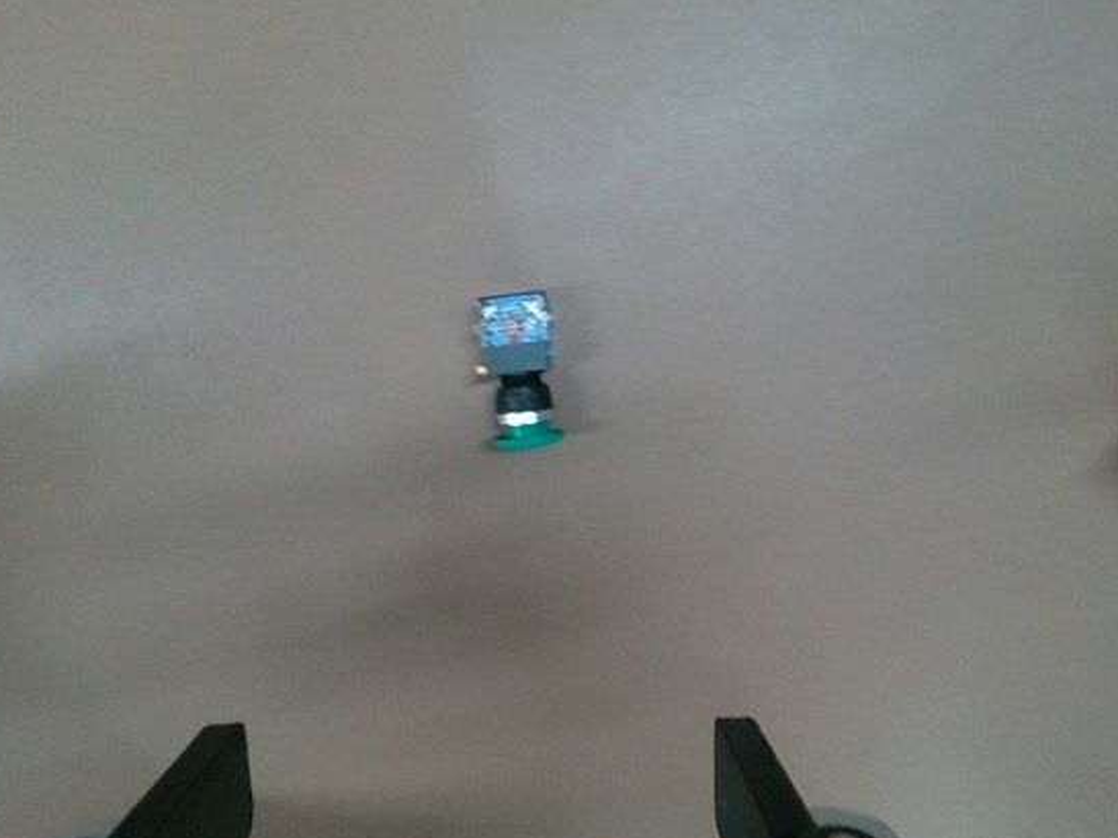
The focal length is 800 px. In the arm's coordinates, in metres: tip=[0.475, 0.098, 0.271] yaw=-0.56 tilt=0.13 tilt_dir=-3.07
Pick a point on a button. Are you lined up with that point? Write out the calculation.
Button: at (514, 375)
Going straight down, the gripper lands at: (563, 459)
Offset right in the image ≈ -0.022 m
Offset up in the image ≈ 0.048 m
Image right, in the arm's axes = (cos(yaw), sin(yaw)) = (cos(-0.56), sin(-0.56)) = (0.847, -0.531)
Image up, in the arm's axes = (-sin(yaw), cos(yaw)) = (0.531, 0.847)
Move = offset right × image right + offset up × image up = -0.022 × (0.847, -0.531) + 0.048 × (0.531, 0.847) = (0.007, 0.052) m
Goal = tip + move = (0.475, 0.098) + (0.007, 0.052) = (0.482, 0.150) m
Distance to move = √(0.007² + 0.052²) = 0.052 m
Lined up (within 0.02 m)? 0.052 ≥ 0.02, so no
